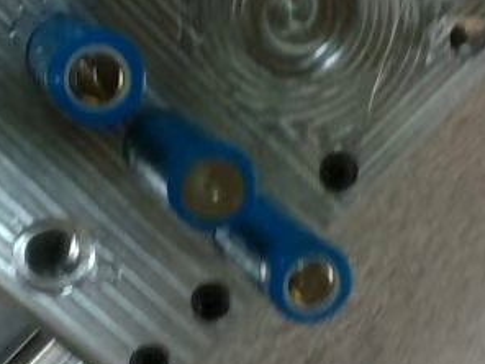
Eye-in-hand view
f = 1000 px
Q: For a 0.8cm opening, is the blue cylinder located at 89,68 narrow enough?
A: no
